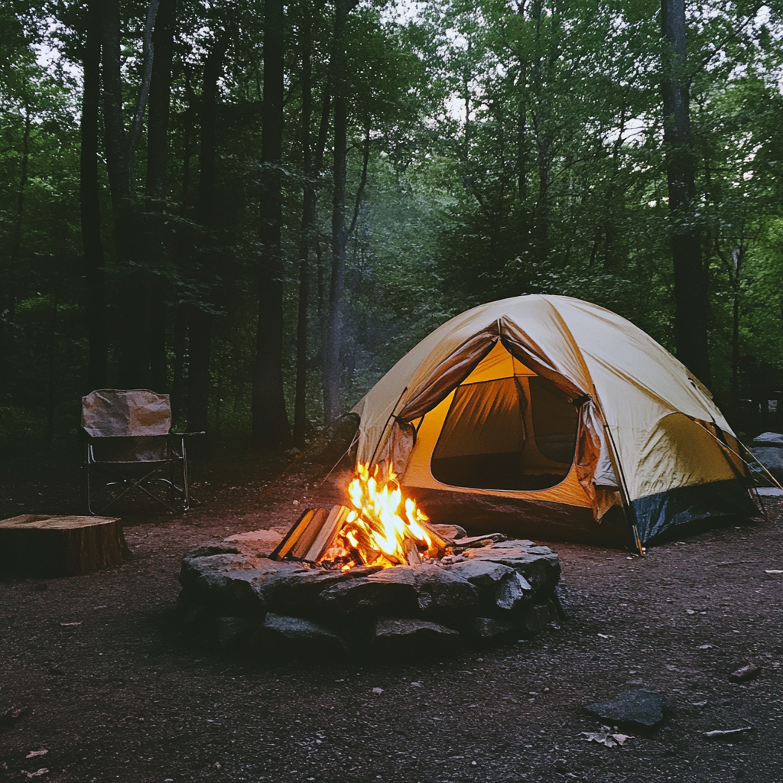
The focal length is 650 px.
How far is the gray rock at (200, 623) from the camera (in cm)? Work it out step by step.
Edges: (182, 623), (217, 623)
Physical size ≈ 16.8 cm
Size in the image = 217 − 182 = 35 px
Depth = focal length × physical size / size in the image = 650 × 16.8 / 35 = 312.0 cm
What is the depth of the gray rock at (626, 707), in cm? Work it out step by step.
Edges: (586, 706), (663, 717)
Physical size ≈ 28.3 cm
Size in the image = √((663 − 586)² + (717 − 706)²) = 78 px
Depth = focal length × physical size / size in the image = 650 × 28.3 / 78 = 235.8 cm
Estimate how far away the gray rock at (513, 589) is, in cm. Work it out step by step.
Edges: (495, 605), (526, 580)
Physical size ≈ 20.0 cm
Size in the image = √((526 − 495)² + (605 − 580)²) = 40 px
Depth = focal length × physical size / size in the image = 650 × 20.0 / 40 = 325.0 cm
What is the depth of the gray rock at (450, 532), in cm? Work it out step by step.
Edges: (432, 529), (466, 531)
Physical size ≈ 22.8 cm
Size in the image = √((466 − 432)² + (531 − 529)²) = 34 px
Depth = focal length × physical size / size in the image = 650 × 22.8 / 34 = 435.9 cm
